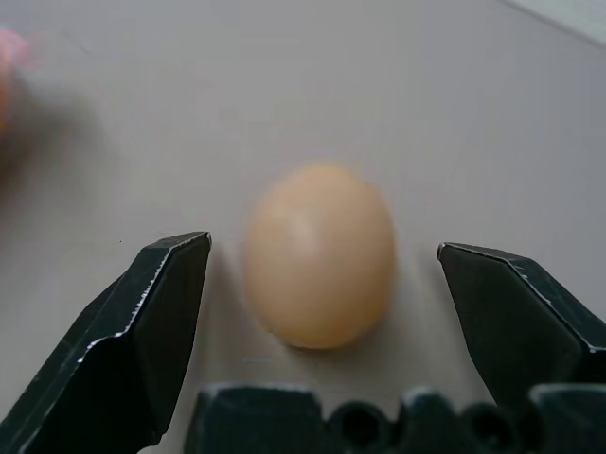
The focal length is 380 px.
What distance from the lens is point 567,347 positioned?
0.190 feet

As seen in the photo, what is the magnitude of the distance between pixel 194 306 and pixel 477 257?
0.063 meters

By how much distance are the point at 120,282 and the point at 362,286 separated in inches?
1.98

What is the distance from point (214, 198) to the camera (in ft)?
0.378

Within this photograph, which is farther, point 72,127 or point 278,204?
point 72,127

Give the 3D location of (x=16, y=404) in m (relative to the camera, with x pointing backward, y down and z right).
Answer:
(-0.051, 0.025, -0.039)

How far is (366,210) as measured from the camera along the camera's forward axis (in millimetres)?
91

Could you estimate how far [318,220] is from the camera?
86 millimetres

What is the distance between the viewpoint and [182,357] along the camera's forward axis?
0.247ft

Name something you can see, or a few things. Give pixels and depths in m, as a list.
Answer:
- loose egg (320,256): 0.083 m

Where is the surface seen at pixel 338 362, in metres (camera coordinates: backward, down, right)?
(-0.097, 0.036, 0.010)

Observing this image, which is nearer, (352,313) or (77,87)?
(352,313)

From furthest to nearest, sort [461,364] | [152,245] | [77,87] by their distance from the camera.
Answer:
[77,87], [461,364], [152,245]

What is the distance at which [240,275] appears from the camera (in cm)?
10.6

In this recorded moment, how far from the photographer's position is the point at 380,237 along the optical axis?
0.091 meters

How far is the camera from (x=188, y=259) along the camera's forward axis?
0.080m
